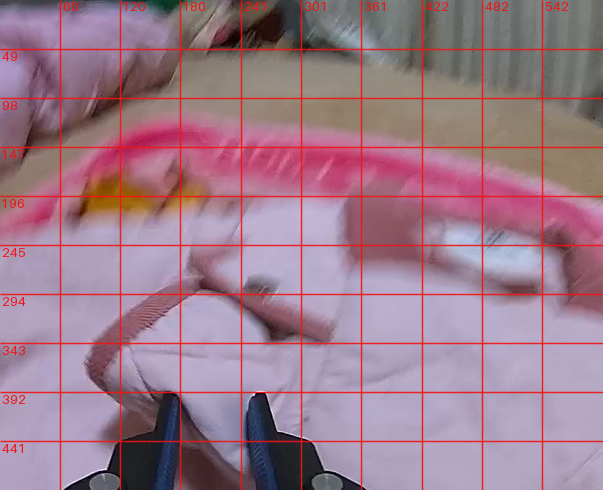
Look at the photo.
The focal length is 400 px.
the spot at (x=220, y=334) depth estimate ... 14 cm.
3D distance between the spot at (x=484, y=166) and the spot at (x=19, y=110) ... 70 cm.
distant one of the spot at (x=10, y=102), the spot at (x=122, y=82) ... The spot at (x=122, y=82).
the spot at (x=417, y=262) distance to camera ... 25 cm.
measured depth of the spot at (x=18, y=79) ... 51 cm.
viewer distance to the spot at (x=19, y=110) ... 52 cm.
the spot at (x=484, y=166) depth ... 49 cm.
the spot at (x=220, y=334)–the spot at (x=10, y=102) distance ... 61 cm.
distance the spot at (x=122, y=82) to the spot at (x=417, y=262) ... 78 cm.
